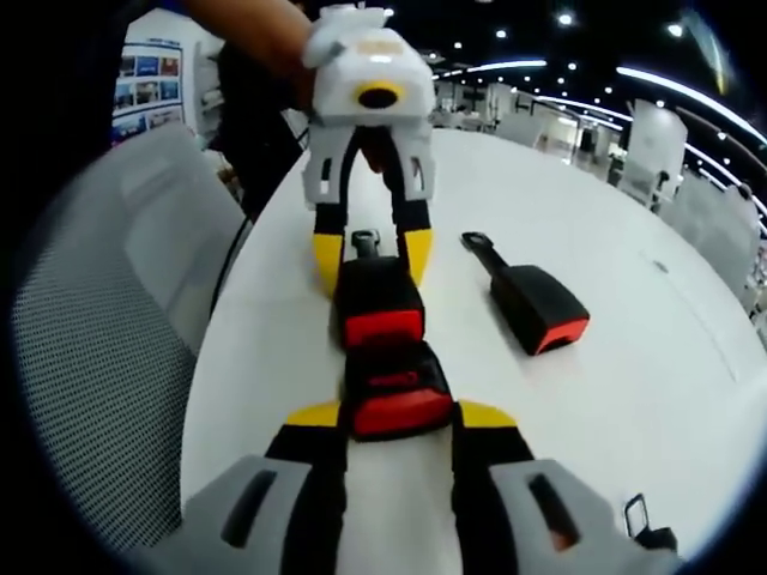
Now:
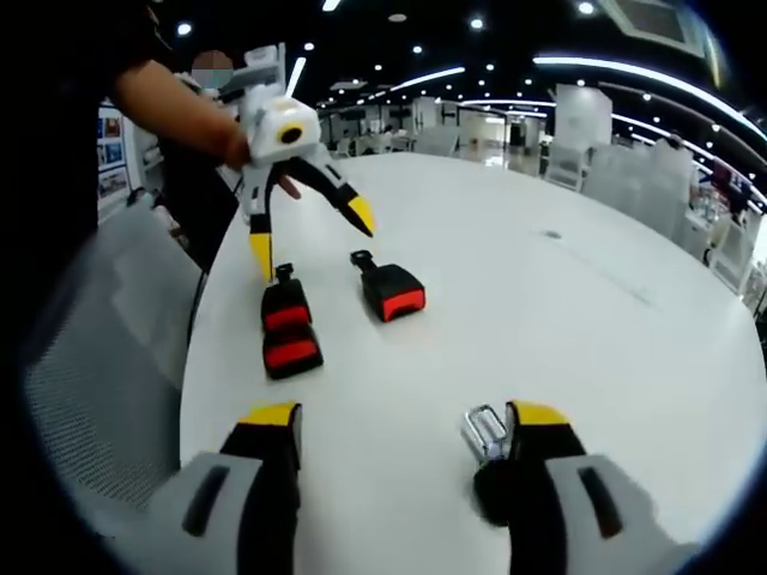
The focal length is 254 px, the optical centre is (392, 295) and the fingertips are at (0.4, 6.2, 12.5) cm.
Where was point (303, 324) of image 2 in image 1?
[416, 343]
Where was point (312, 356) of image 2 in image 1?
[444, 416]
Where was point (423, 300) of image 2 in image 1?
[581, 331]
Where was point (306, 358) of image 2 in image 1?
[430, 419]
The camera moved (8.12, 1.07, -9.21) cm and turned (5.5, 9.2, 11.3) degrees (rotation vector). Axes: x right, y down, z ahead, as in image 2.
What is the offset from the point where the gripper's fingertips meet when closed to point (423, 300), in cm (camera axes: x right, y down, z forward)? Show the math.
In image 1: (581, 331)
Lens distortion: too large to triangulate
Depth ~ 24.9 cm
Right of the camera = (x - centre x) * depth / focal length = (423 - 392) * 24.9 / 254 = 3.0 cm
Down from the camera = (y - centre y) * depth / focal length = (300 - 295) * 24.9 / 254 = 0.5 cm
Offset = (right, down, depth) - fingertips = (3.0, 0.5, 24.9) - (0.4, 6.2, 12.5) = (2.6, -5.7, 12.4) cm
Is that point where the fingertips would close? no
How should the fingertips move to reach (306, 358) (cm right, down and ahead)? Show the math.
In image 1: (430, 419)
Lens distortion: too large to triangulate
Depth ~ 19.1 cm
Right of the camera ~ -6.9 cm
Down from the camera ~ 5.1 cm
Offset = (right, down, depth) - fingertips = (-6.9, 5.1, 19.1) - (0.4, 6.2, 12.5) = (-7.3, -1.1, 6.6) cm
Is that point where the fingertips would close? no
